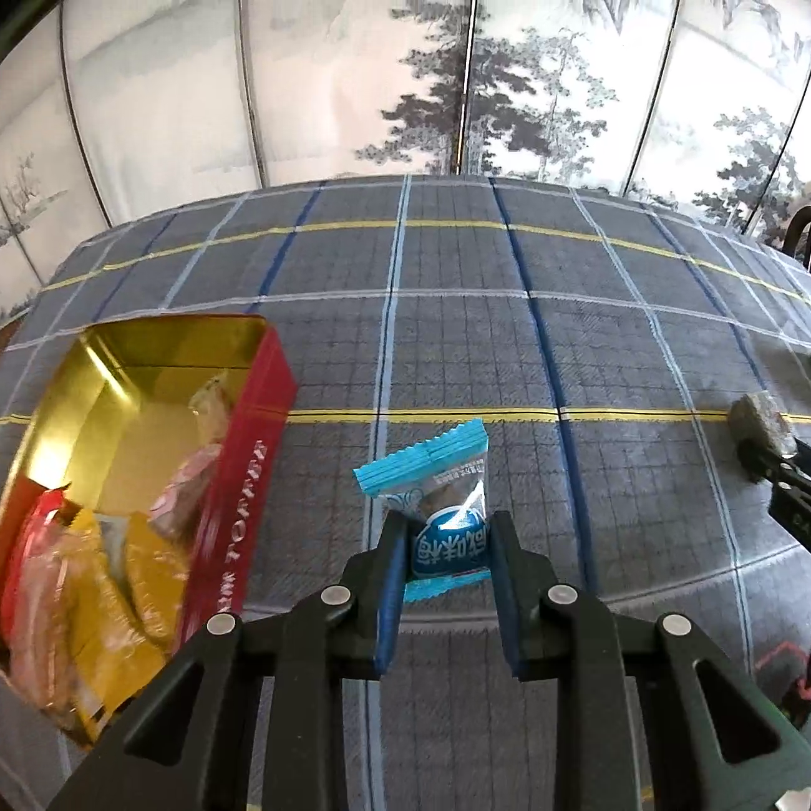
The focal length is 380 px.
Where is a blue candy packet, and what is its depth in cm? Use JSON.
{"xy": [436, 480], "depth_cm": 11.2}
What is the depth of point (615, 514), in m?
0.186
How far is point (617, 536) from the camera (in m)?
0.179
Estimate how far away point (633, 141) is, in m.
0.725
